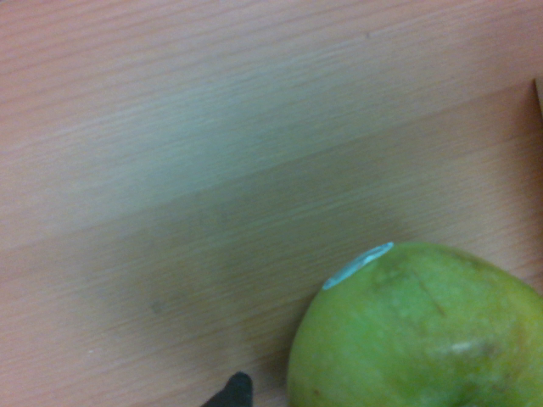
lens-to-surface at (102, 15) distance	134 mm
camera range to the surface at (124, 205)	140 mm
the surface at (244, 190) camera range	139 mm
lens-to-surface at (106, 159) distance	139 mm
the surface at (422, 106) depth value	144 mm
